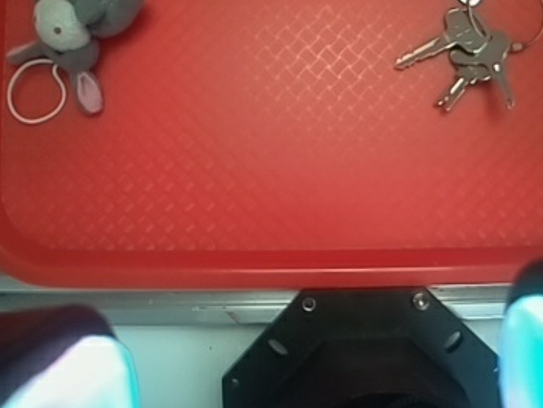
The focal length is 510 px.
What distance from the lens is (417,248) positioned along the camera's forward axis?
291 mm

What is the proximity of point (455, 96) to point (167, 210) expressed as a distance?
7.11 inches

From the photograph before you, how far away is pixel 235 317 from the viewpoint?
300 millimetres

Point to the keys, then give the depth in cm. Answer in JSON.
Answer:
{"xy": [471, 25], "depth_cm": 28.2}

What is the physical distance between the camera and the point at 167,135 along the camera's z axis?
0.30m

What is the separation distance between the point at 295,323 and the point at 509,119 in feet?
0.56

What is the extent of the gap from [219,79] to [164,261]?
0.11 metres

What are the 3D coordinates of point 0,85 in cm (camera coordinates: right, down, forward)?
(-16.2, -7.0, 30.7)

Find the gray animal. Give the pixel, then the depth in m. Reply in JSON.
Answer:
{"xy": [76, 22], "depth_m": 0.263}

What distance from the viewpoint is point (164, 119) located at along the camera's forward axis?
0.30 meters

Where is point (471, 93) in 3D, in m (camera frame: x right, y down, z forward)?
(0.117, -0.064, 0.285)

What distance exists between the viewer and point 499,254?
283 millimetres

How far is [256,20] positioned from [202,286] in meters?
0.16

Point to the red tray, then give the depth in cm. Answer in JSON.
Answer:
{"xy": [318, 226], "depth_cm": 29.5}

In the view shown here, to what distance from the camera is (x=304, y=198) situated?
0.29 metres

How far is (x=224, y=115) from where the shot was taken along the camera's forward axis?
0.30 m

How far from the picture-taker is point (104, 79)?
0.30 meters
